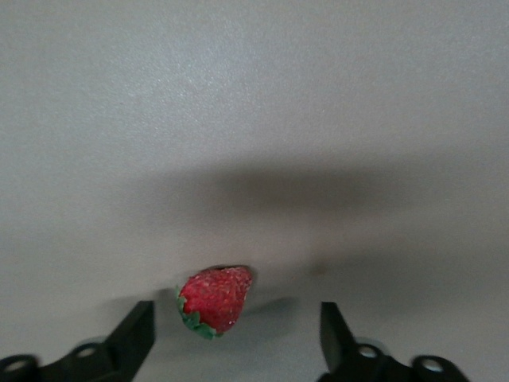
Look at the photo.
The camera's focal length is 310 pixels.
**Question:** How wide is the strawberry located at [211, 298], so I know how far to open the claw?
**Answer:** Approx. 2.8 cm

**Question:** How far does the strawberry located at [211, 298] lie from the point of view of this shot?
**Answer:** Approx. 13.3 cm

